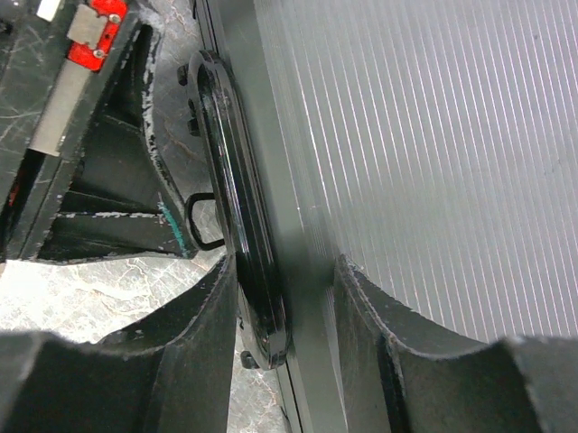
The depth offset of pixel x=189, y=192 relative to pixel x=570, y=215 is 5.1 centimetres.
The camera depth at pixel x=154, y=39 is 11.5 centimetres.
Pixel x=13, y=161 has a depth from the camera of 10.8 centimetres.
Pixel x=159, y=219 and pixel x=349, y=133 are 9.2 centimetres apart.
Relative to the camera, pixel x=349, y=133 sits at a depth of 15.7 centimetres.
The z-distance from the camera to pixel x=159, y=219 is 17.6 centimetres.
The camera's distance to pixel x=389, y=402 comes out to 6.1 centimetres.
